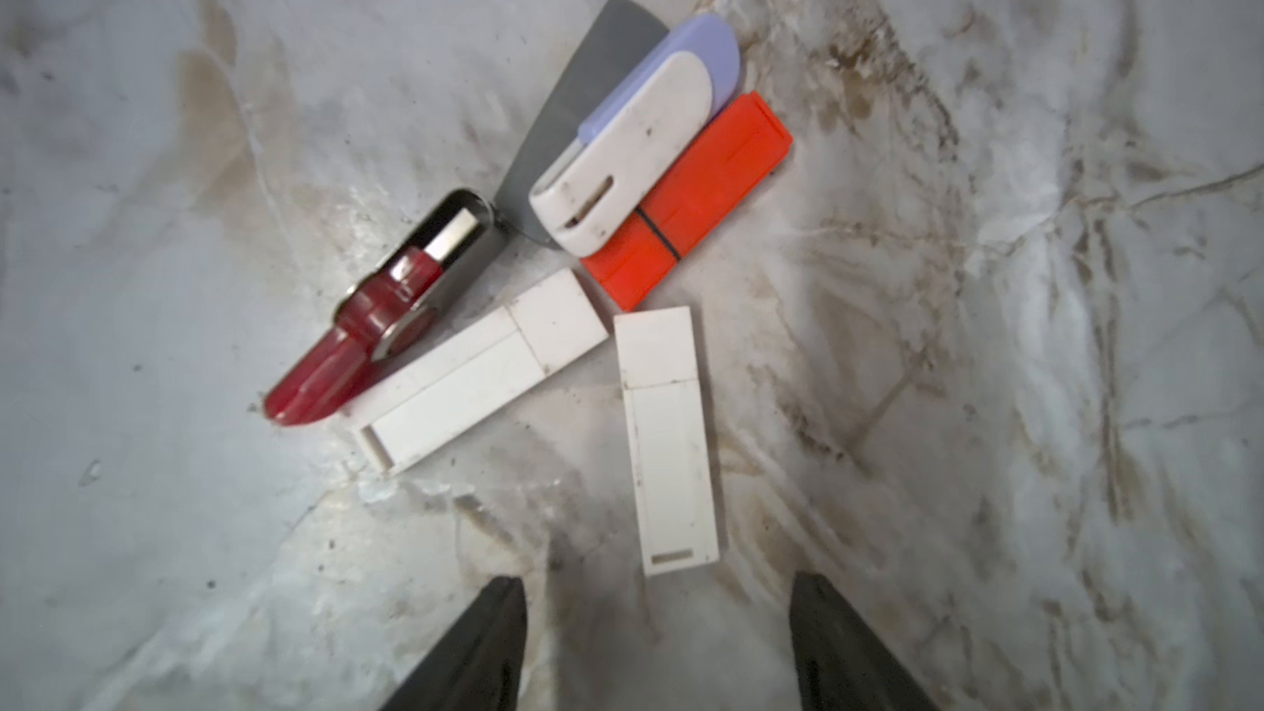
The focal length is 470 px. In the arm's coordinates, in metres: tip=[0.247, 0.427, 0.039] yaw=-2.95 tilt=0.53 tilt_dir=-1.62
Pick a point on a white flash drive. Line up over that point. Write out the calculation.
White flash drive: at (671, 437)
Spot straight below the gripper: (657, 573)
Offset right in the picture ≈ 0.004 m
Offset up in the picture ≈ 0.029 m
Picture right, in the arm's axes = (cos(yaw), sin(yaw)) = (cos(-2.95), sin(-2.95)) = (-0.982, -0.190)
Picture up, in the arm's axes = (-sin(yaw), cos(yaw)) = (0.190, -0.982)
Move = offset right · picture right + offset up · picture up = 0.004 · (-0.982, -0.190) + 0.029 · (0.190, -0.982) = (0.002, -0.029) m
New position = tip + move = (0.247, 0.427) + (0.002, -0.029) = (0.249, 0.398) m
Distance to move = √(0.002² + (-0.029)²) = 0.029 m
Lined up to begin with (within 0.02 m)? 0.029 ≥ 0.02, so no
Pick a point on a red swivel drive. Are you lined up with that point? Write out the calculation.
Red swivel drive: at (378, 329)
Spot straight below the gripper: (657, 573)
Offset right in the picture ≈ -0.056 m
Offset up in the picture ≈ 0.049 m
Picture right, in the arm's axes = (cos(yaw), sin(yaw)) = (cos(-2.95), sin(-2.95)) = (-0.982, -0.190)
Picture up, in the arm's axes = (-sin(yaw), cos(yaw)) = (0.190, -0.982)
Move = offset right · picture right + offset up · picture up = -0.056 · (-0.982, -0.190) + 0.049 · (0.190, -0.982) = (0.064, -0.037) m
New position = tip + move = (0.247, 0.427) + (0.064, -0.037) = (0.311, 0.390) m
Distance to move = √(0.064² + (-0.037)²) = 0.074 m
Lined up (within 0.02 m)? 0.074 ≥ 0.02, so no
